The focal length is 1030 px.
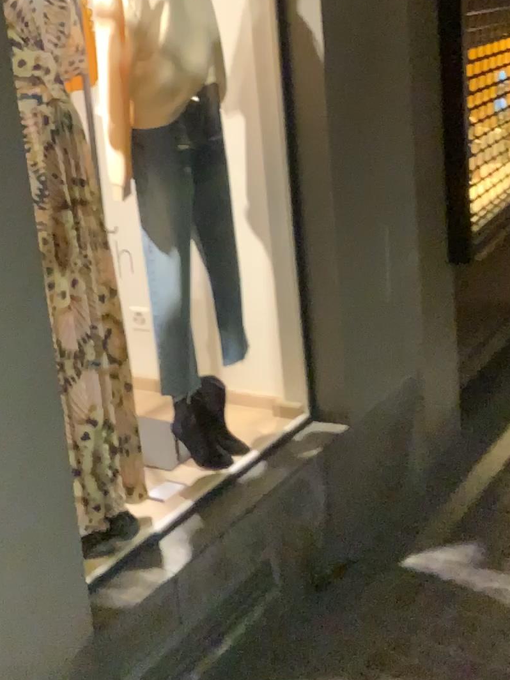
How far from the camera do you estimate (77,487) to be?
2.64 m

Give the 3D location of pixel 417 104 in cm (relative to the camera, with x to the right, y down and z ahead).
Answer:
(59, -86, 366)

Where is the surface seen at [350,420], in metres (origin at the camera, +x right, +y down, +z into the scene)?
(0.32, 0.27, 3.42)

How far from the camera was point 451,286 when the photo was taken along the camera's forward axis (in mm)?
4213

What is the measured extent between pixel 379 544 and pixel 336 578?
287 mm

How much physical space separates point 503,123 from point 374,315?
163 centimetres

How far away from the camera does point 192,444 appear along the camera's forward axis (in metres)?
3.13

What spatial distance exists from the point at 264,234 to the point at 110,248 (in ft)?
2.42

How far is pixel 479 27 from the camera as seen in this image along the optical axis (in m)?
4.15

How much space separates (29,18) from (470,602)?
206 cm

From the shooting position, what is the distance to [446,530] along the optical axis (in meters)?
3.58

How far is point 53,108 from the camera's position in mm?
2476

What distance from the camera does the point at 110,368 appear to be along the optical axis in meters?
2.68

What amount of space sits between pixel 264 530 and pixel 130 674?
2.14ft

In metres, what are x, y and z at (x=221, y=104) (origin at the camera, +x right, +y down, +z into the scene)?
(-0.11, -0.74, 3.17)

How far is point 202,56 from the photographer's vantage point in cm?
278

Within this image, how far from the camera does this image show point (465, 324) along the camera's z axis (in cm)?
474
